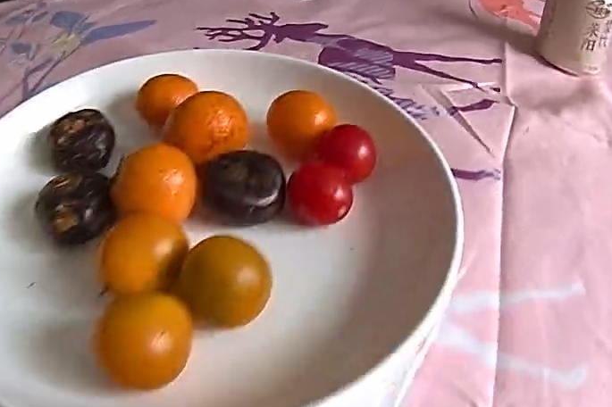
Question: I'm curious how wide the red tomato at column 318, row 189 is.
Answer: about 3.0 cm

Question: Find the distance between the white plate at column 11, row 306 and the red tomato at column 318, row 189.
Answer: about 15.1 cm

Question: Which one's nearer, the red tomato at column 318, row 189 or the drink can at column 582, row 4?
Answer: the red tomato

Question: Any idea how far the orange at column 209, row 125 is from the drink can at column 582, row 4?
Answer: about 32.5 cm

